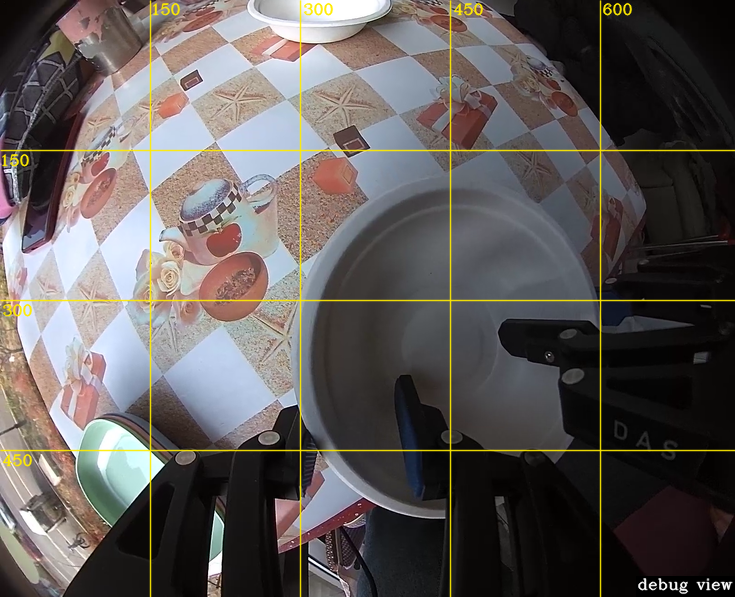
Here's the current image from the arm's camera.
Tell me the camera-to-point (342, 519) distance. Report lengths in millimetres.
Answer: 190
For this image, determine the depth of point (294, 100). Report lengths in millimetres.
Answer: 175
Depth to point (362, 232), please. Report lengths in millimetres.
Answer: 89
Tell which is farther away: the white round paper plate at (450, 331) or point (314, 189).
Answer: point (314, 189)
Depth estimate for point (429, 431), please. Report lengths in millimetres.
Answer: 82
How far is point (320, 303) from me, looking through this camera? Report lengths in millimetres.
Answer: 86
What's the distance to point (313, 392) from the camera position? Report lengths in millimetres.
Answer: 85
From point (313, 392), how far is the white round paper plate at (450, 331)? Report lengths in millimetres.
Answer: 79
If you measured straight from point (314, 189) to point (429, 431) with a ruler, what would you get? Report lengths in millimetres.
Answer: 166
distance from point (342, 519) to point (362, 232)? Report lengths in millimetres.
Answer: 224
